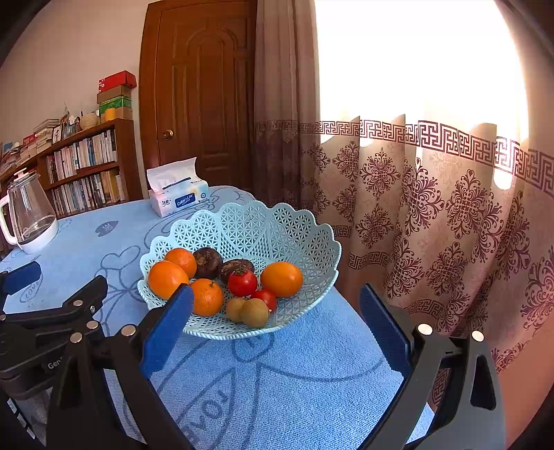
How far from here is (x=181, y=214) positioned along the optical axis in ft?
1.352

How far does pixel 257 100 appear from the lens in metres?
1.012

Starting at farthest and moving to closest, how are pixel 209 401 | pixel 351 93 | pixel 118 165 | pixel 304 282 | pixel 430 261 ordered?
pixel 118 165 → pixel 351 93 → pixel 430 261 → pixel 304 282 → pixel 209 401

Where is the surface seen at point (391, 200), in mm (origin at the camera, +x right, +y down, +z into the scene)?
(337, -77, 550)

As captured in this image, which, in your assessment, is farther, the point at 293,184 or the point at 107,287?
the point at 293,184

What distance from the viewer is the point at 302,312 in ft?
0.459

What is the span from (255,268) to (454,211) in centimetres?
39.8

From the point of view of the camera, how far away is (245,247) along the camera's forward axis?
0.973 feet

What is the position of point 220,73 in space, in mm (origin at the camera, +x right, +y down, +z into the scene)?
(-358, -1005, 1096)

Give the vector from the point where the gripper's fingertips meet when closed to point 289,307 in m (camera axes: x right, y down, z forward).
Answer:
(0.013, 0.042, 0.066)

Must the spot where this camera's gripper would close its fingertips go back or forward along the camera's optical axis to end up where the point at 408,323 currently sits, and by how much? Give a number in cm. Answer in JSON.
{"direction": "back", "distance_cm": 6.0}

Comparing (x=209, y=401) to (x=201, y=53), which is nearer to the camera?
(x=209, y=401)

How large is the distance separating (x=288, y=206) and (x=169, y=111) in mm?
1313

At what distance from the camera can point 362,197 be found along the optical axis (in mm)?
551

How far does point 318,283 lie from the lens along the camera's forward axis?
0.201 meters

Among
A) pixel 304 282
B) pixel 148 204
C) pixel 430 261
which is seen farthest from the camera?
pixel 148 204

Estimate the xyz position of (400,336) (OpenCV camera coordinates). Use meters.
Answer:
(0.048, 0.042, 0.064)

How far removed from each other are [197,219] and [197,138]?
1189mm

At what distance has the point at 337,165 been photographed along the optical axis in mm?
721

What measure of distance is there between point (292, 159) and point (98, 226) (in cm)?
87.5

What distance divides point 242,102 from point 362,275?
1241 mm

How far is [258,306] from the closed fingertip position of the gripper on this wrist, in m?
0.049

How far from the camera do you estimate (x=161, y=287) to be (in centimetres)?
17.0

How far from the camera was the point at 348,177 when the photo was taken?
0.731 metres

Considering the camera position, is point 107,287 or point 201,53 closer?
point 107,287

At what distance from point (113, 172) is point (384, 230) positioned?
4.717 feet

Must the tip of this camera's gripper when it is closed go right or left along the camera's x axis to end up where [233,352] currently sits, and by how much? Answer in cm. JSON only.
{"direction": "left", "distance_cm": 3.8}
